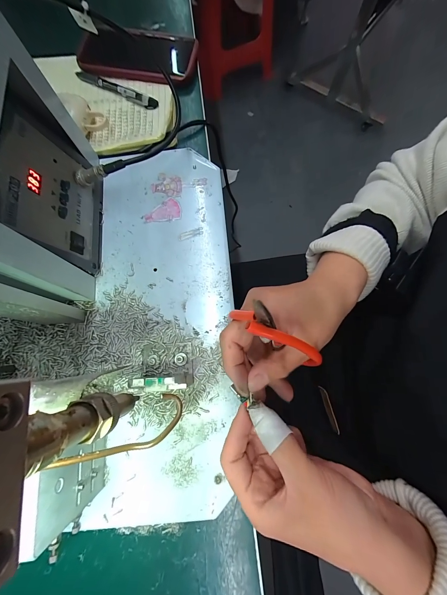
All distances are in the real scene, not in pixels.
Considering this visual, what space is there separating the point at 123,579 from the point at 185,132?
48.7 centimetres

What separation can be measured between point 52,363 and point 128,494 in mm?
144

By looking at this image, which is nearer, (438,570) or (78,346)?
(438,570)

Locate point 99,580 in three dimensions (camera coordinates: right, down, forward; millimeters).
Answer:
(-110, 251, 218)

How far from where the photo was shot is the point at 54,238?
227 mm

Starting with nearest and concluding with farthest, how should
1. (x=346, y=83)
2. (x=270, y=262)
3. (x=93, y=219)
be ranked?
(x=93, y=219)
(x=270, y=262)
(x=346, y=83)

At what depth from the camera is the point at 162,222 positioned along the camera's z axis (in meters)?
0.28

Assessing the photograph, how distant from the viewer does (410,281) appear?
0.716ft

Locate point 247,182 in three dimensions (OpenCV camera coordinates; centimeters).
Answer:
(12.7, -59.8, 127.3)

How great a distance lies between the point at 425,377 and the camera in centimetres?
17.7

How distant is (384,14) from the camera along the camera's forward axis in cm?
91.6

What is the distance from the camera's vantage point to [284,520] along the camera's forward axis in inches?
5.88

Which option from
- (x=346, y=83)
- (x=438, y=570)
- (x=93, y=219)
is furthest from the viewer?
(x=346, y=83)

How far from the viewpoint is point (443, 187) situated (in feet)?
0.70

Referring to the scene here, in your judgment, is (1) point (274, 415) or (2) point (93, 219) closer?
(1) point (274, 415)

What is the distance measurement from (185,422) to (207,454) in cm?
3.4

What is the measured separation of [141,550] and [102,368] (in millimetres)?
166

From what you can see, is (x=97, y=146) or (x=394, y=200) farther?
(x=97, y=146)

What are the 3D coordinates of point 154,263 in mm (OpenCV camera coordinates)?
(-77, -38, 273)

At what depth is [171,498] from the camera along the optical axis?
0.714ft

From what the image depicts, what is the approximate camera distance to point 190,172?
0.981ft

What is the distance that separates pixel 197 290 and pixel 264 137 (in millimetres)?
1280

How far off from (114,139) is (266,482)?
415 millimetres
